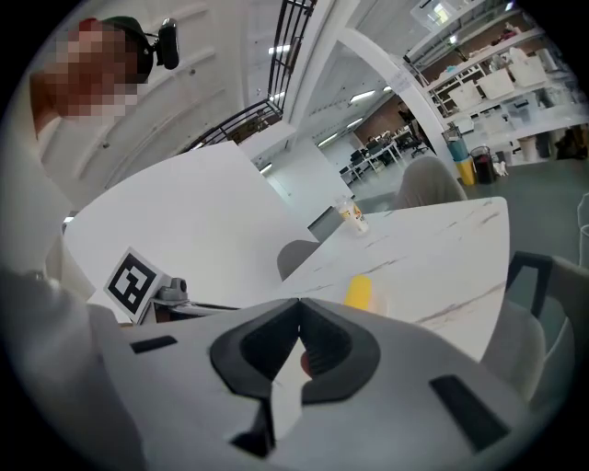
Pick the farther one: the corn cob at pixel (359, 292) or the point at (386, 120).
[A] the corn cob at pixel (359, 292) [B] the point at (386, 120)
B
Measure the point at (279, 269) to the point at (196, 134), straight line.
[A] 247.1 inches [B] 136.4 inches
A
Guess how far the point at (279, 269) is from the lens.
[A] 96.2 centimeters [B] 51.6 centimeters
A
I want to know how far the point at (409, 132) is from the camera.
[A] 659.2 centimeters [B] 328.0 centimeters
B
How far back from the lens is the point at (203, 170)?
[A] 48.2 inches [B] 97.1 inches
A
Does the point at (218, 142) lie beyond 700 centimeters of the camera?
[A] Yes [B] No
B
